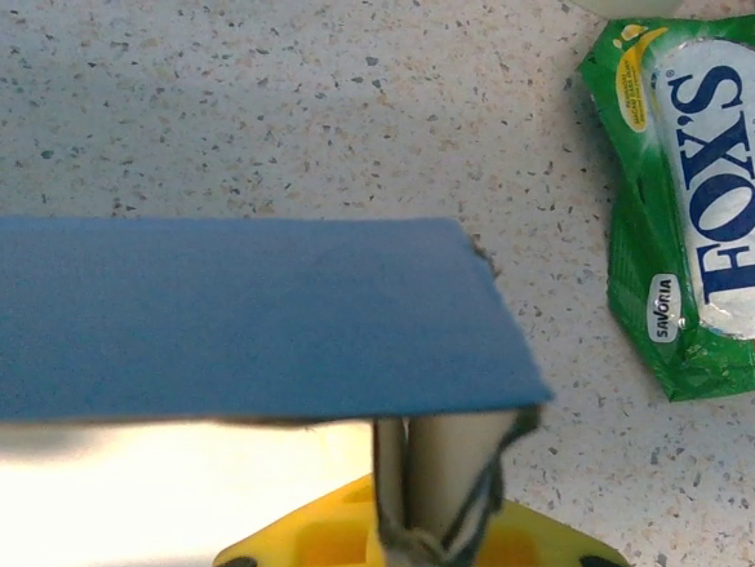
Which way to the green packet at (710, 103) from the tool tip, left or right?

Right.

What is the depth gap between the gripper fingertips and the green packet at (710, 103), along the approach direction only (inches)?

Approximately 4.2 inches.

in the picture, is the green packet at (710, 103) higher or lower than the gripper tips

Higher.

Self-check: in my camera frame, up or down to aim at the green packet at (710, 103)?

Up.

